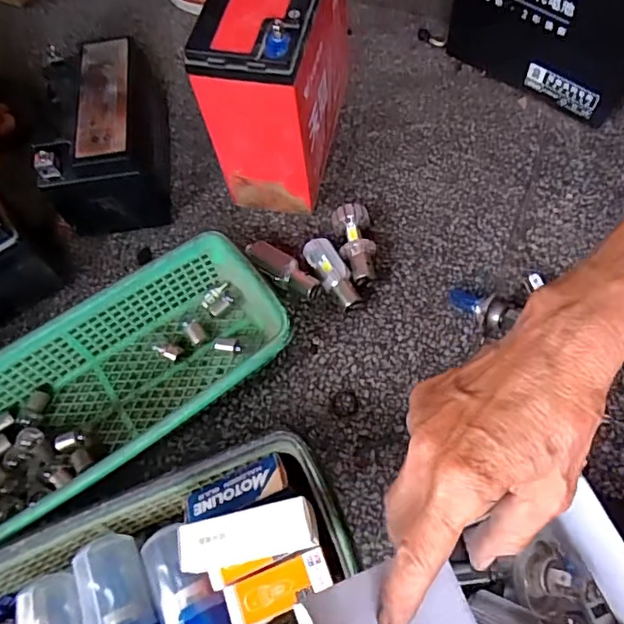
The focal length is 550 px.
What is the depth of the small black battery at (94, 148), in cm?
51.2
